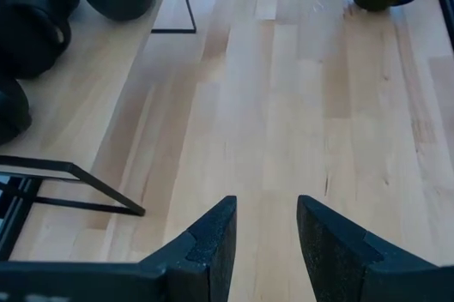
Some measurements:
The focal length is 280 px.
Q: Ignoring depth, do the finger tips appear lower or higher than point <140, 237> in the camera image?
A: Higher
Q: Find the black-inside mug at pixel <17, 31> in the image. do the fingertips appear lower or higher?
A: Lower
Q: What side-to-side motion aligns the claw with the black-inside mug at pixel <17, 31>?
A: 26.7 centimeters left
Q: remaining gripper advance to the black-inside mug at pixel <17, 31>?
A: Around 24.9 centimeters
